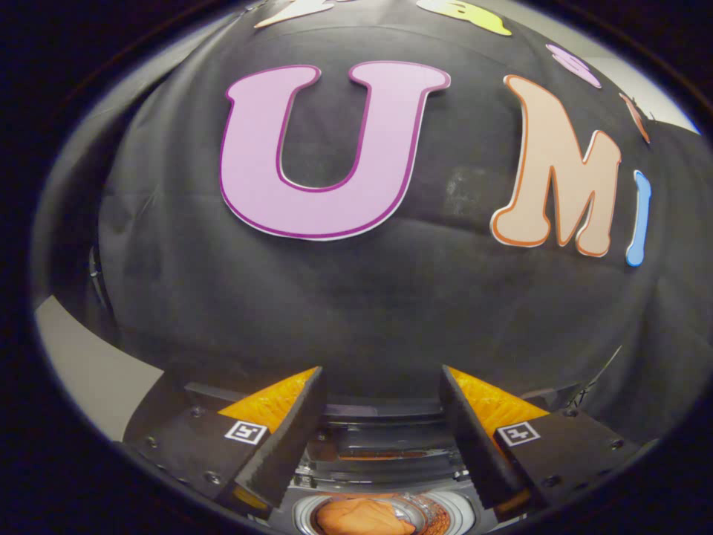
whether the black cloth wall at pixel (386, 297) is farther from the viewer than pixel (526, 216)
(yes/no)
Yes.

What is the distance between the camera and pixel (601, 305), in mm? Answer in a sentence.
Along the camera's viewing axis, pixel (601, 305) is 314 millimetres out.

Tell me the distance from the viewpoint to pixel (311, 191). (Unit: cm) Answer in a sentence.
The estimated depth of pixel (311, 191) from the camera is 29.4 centimetres.

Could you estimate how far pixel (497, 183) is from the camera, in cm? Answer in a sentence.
The camera sees pixel (497, 183) at a depth of 24.6 centimetres.

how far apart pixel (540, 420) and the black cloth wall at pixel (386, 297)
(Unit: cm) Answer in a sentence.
In the real scene, pixel (540, 420) and the black cloth wall at pixel (386, 297) are separated by 28.4 centimetres, point to point.

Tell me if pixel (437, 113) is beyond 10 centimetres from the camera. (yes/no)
Yes.

